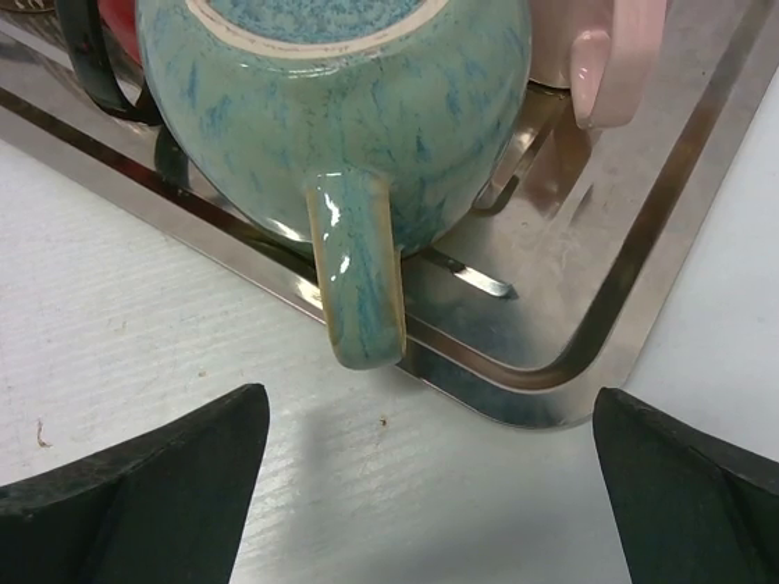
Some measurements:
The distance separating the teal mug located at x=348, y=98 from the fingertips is seventy-eight millimetres.
